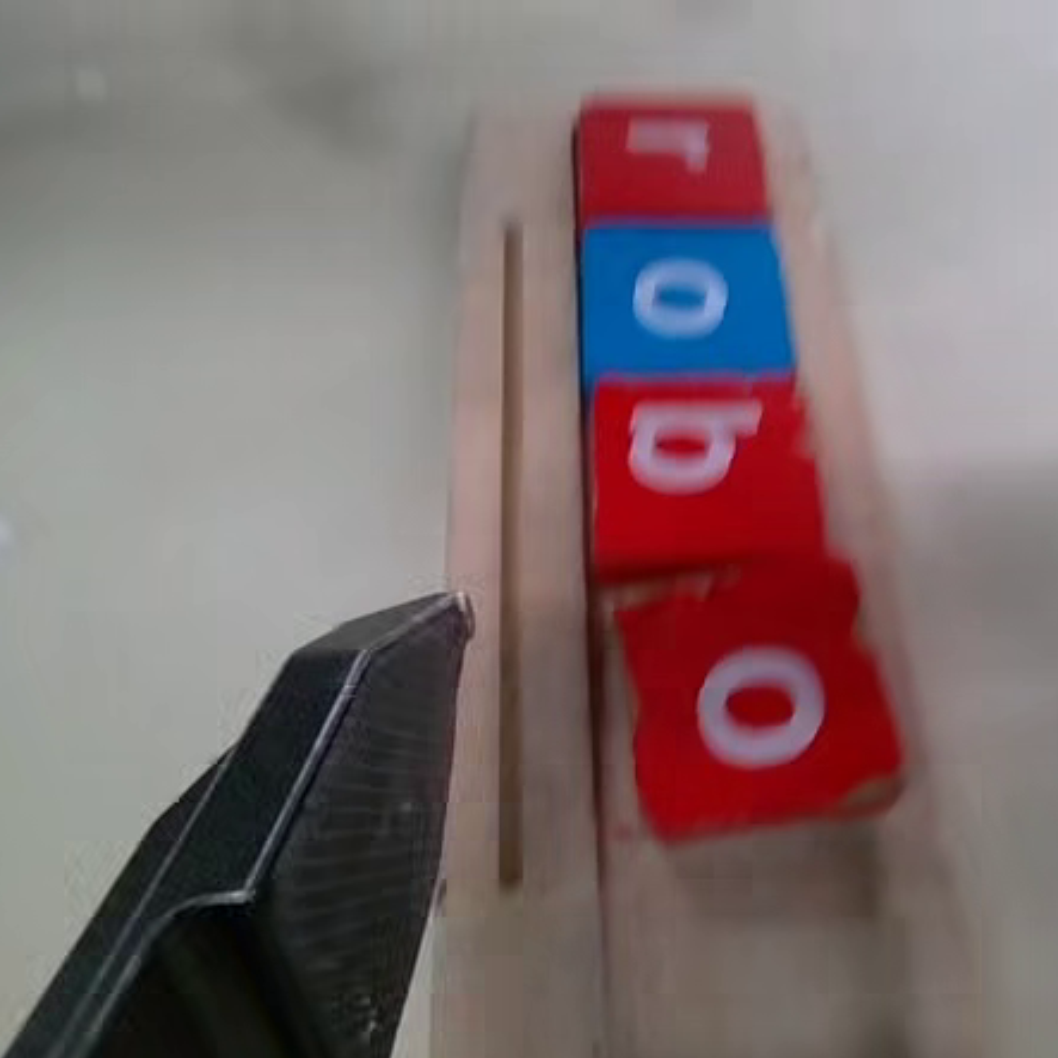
Is the blue block @ column 679, row 299 too wide for the robot's fingers, which open to 1 centimetre?
A: Yes
B: No
Answer:
A
Using the blue block @ column 679, row 299 as the origin, is the wooden tray @ column 763, row 985 up or down along the image's vertical axis?
A: down
B: up
Answer:
A
Picture the camera frozen in place: which way must the wooden tray @ column 763, row 985 move to reach the horizontal centre of the image?
A: left
B: right
Answer:
A
